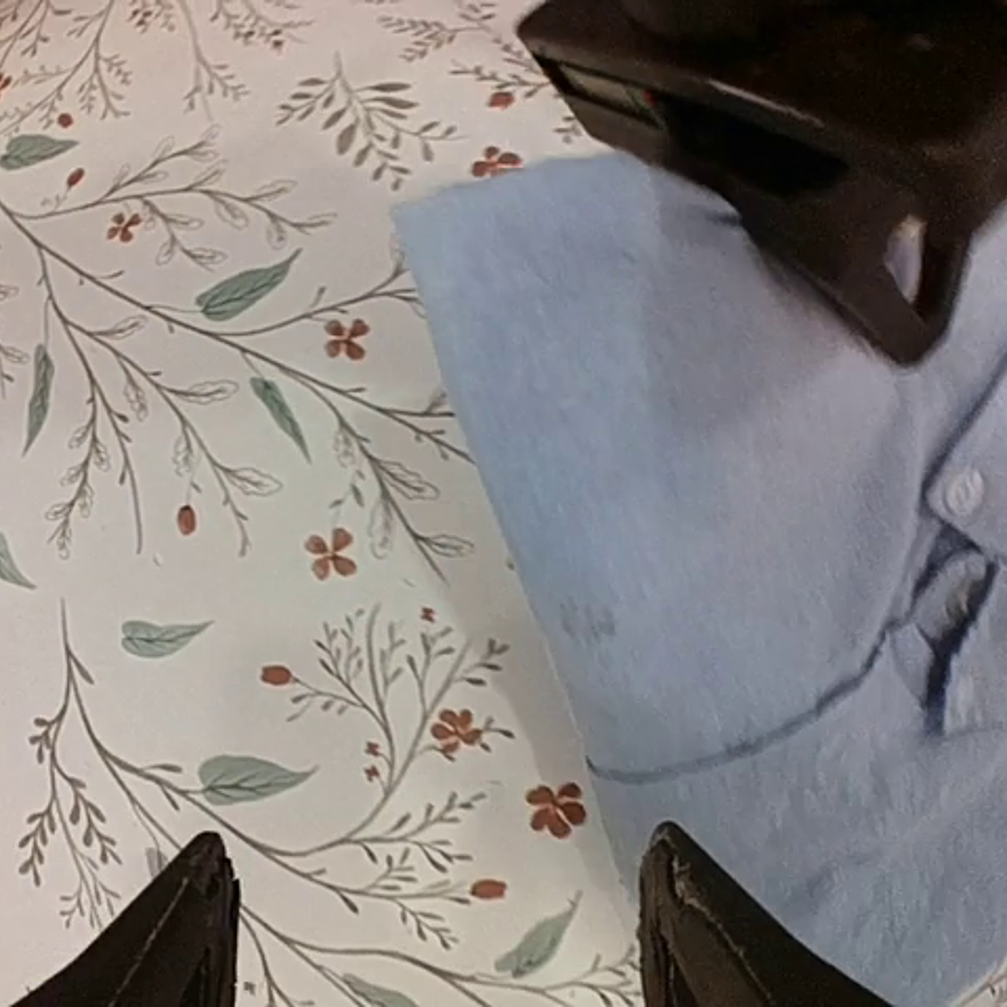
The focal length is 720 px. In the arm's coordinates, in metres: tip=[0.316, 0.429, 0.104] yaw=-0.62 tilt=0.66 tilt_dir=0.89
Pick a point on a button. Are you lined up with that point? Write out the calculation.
Button: at (961, 498)
Going straight down, the gripper lands at: (418, 768)
Offset right in the picture ~ 0.132 m
Offset up in the picture ~ 0.059 m
Picture right, in the arm's axes = (cos(yaw), sin(yaw)) = (cos(-0.62), sin(-0.62)) = (0.814, -0.581)
Picture up, in the arm's axes = (-sin(yaw), cos(yaw)) = (0.581, 0.814)
Move = offset right * picture right + offset up * picture up = 0.132 * (0.814, -0.581) + 0.059 * (0.581, 0.814) = (0.142, -0.029) m
Goal = tip + move = (0.316, 0.429) + (0.142, -0.029) = (0.458, 0.400) m
Length of the move = sqrt(0.142**2 + (-0.029)**2) = 0.145 m
Lined up (within 0.02 m)? 0.145 >= 0.02, so no
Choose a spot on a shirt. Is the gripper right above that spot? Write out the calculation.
Shirt: at (877, 586)
Going straight down, the gripper lands at: (418, 768)
Offset right in the picture ~ 0.106 m
Offset up in the picture ~ 0.040 m
Picture right, in the arm's axes = (cos(yaw), sin(yaw)) = (cos(-0.62), sin(-0.62)) = (0.814, -0.581)
Picture up, in the arm's axes = (-sin(yaw), cos(yaw)) = (0.581, 0.814)
Move = offset right * picture right + offset up * picture up = 0.106 * (0.814, -0.581) + 0.040 * (0.581, 0.814) = (0.110, -0.029) m
Goal = tip + move = (0.316, 0.429) + (0.110, -0.029) = (0.426, 0.400) m
Length of the move = sqrt(0.110**2 + (-0.029)**2) = 0.114 m
Lined up (within 0.02 m)? 0.114 >= 0.02, so no
